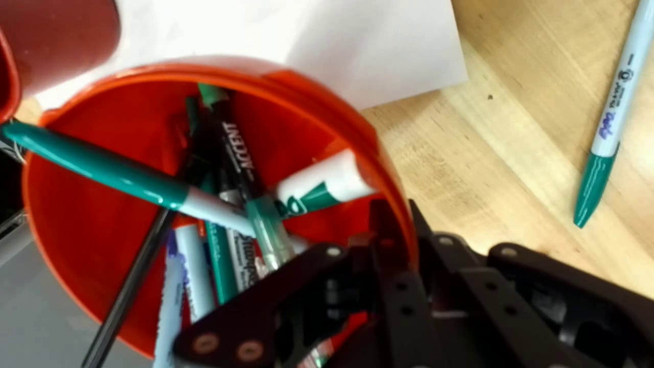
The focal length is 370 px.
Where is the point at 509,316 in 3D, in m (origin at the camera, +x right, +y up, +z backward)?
(0.041, -0.030, -0.086)

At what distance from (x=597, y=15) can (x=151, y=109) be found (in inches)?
8.11

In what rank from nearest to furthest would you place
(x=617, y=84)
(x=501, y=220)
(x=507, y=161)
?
(x=617, y=84), (x=507, y=161), (x=501, y=220)

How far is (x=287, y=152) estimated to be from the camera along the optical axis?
0.18 metres

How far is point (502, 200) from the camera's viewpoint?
9.48 inches

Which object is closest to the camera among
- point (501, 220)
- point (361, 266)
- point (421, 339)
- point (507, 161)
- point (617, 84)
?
point (421, 339)

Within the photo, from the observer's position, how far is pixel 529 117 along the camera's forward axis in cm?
20.7

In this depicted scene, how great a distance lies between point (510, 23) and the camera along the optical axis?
18.3 centimetres

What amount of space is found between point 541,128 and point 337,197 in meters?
0.14

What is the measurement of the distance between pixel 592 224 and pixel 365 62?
175mm

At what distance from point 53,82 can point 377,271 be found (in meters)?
0.21

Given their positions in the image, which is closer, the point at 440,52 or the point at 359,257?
the point at 359,257

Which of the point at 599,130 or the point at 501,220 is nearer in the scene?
the point at 599,130

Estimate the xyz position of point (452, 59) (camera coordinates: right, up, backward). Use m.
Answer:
(0.066, 0.067, -0.199)

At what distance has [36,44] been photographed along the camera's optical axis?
0.600 ft

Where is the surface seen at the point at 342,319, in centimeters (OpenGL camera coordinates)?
(0.5, -4.4, -12.2)

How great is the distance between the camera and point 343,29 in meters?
0.20

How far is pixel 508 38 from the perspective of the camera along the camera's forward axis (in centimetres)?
18.7

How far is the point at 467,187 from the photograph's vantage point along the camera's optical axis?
0.24 meters

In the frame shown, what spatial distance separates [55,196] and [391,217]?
134mm

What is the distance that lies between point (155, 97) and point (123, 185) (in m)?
0.05

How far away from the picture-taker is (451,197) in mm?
249

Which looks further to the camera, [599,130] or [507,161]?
[507,161]
